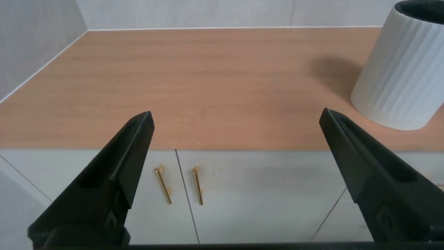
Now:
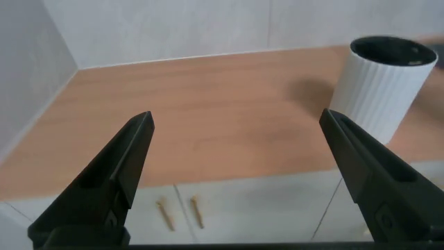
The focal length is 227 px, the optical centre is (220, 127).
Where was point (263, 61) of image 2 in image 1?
[284, 37]
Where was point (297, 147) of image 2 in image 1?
[316, 123]
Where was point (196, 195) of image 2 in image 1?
[199, 165]
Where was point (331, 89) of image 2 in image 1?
[359, 69]
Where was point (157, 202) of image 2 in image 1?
[155, 169]
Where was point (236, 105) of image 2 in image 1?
[251, 76]
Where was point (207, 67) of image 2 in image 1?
[222, 37]
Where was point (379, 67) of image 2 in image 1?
[432, 26]
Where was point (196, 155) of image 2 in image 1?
[203, 121]
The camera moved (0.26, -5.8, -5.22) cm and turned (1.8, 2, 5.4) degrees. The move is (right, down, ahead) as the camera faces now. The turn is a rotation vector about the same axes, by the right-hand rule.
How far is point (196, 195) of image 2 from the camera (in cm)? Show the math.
Match in image 1: (199, 165)
Lens distortion: small
Corrected for the turn = (199, 165) rotated by (-1.8, -2, -5.4) degrees = (195, 175)
Shift in y = 175 - 195 = -20 px
Pixels from centre = 175 - 127 = 48 px
Depth = (focal length × move down - pixels from centre × move ahead) / shift = (227 × (-5.8) - 48 × (-5.22)) / (-20) = (-1316.6 - (-250.56)) / (-20) = -1066.04 / (-20) = 53.3 cm
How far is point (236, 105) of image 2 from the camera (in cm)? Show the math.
Match in image 1: (251, 76)
Lens distortion: small
Corrected for the turn = (251, 76) rotated by (-1.8, -2, -5.4) degrees = (238, 81)
Shift in y = 81 - 105 = -24 px
Pixels from centre = 81 - 127 = -46 px
Depth = (focal length × move down - pixels from centre × move ahead) / shift = (227 × (-5.8) - (-46) × (-5.22)) / (-24) = (-1316.6 - 240.12) / (-24) = -1556.72 / (-24) = 64.9 cm
